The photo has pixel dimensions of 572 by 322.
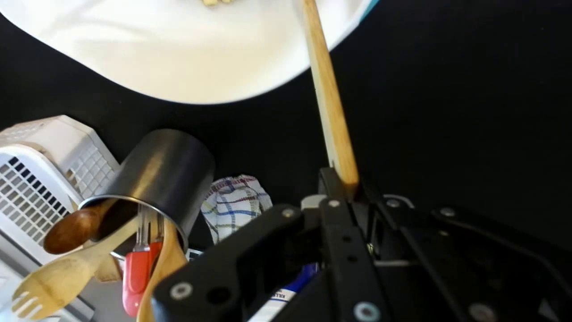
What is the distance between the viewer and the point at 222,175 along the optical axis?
21.69 inches

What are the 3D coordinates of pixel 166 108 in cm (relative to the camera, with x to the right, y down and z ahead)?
(-17.8, -7.7, 48.0)

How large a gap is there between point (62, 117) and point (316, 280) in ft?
1.823

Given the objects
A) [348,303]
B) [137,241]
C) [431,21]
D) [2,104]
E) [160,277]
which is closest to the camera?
[348,303]

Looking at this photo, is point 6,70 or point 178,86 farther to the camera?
point 6,70

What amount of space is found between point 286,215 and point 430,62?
343 millimetres

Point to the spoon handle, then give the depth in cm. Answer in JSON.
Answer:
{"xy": [329, 96], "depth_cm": 17.8}

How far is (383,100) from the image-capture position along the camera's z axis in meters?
0.423

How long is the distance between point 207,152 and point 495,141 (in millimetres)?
410

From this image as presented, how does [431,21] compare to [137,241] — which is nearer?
[431,21]

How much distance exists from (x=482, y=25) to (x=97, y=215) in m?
0.498

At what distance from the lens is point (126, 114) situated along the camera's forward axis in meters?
0.497

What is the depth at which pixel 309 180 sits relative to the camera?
0.530 m

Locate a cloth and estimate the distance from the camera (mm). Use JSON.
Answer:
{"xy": [237, 203], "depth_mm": 572}

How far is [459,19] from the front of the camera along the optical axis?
35.4 centimetres

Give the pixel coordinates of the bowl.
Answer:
(201, 67)

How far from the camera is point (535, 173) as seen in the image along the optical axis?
1.516 feet

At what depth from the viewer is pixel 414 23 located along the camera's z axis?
1.185ft

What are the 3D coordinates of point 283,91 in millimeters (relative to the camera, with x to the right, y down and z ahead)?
(-7, -93, 435)

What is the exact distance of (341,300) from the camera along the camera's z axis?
0.073 meters
